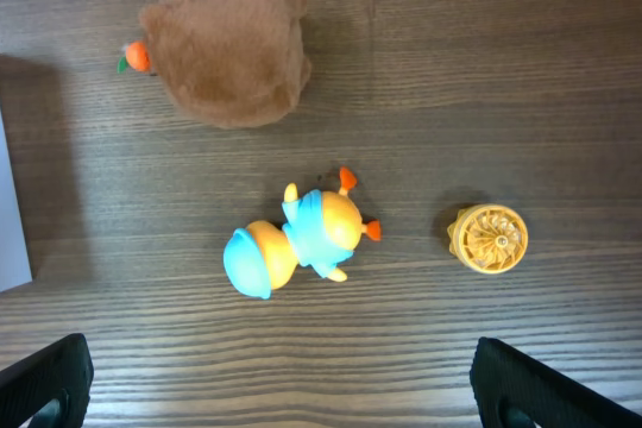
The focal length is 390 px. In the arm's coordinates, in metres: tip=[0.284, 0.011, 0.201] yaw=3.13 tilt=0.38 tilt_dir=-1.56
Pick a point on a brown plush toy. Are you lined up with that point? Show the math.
Brown plush toy: pixel (231, 64)
Where the gripper would land: (287, 250)
Gap right in the picture ~ -0.032 m
Gap up in the picture ~ 0.112 m
Picture right, in the arm's axes = (cos(yaw), sin(yaw)) = (cos(3.13), sin(3.13)) = (-1.000, 0.012)
Picture up, in the arm's axes = (-sin(yaw), cos(yaw)) = (-0.012, -1.000)
Move = gap right * picture right + gap up * picture up = -0.032 * (-1.000, 0.012) + 0.112 * (-0.012, -1.000) = (0.031, -0.112) m
Target = tip + move = (0.284, 0.011) + (0.031, -0.112) = (0.315, -0.101) m
Length of the move = sqrt(0.031**2 + (-0.112)**2) = 0.116 m
Lined up (within 0.02 m)? 0.116 >= 0.02, so no
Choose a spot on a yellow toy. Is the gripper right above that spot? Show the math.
Yellow toy: pixel (315, 241)
Where the gripper would land: (287, 250)
Gap right in the picture ~ 0.020 m
Gap up in the picture ~ 0.007 m
Picture right, in the arm's axes = (cos(yaw), sin(yaw)) = (cos(3.13), sin(3.13)) = (-1.000, 0.012)
Picture up, in the arm's axes = (-sin(yaw), cos(yaw)) = (-0.012, -1.000)
Move = gap right * picture right + gap up * picture up = 0.020 * (-1.000, 0.012) + 0.007 * (-0.012, -1.000) = (-0.020, -0.007) m
Target = tip + move = (0.284, 0.011) + (-0.020, -0.007) = (0.264, 0.004) m
Length of the move = sqrt((-0.020)**2 + (-0.007)**2) = 0.021 m
Lined up (within 0.02 m)? 0.021 >= 0.02, so no
